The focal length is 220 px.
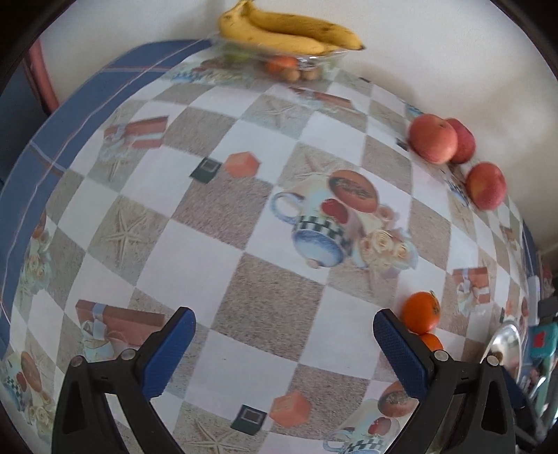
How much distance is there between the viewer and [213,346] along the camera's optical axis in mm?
134

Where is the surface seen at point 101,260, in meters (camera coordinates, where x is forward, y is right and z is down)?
(0.134, -0.154, 0.012)

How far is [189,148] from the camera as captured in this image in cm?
17.7

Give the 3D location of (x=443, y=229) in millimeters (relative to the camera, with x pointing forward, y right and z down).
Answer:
(197, 188, -18)

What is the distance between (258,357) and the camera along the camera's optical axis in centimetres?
13.7

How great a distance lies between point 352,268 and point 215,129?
187 millimetres

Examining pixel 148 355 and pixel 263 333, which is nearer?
pixel 148 355

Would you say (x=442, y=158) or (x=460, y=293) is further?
(x=442, y=158)

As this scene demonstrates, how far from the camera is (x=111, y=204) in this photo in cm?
14.9

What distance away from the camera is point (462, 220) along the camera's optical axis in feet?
0.69

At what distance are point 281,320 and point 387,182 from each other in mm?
173

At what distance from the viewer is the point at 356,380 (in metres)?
0.14

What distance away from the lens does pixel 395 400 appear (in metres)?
0.14

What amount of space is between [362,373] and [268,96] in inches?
12.07

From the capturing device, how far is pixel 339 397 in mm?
135

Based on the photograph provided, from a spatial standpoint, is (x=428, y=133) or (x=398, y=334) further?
(x=428, y=133)

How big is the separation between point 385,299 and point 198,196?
182 mm

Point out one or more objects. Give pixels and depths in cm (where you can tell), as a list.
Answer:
- steel bowl (506,346)
- table (195,265): 15.0 cm
- bananas (289,39)
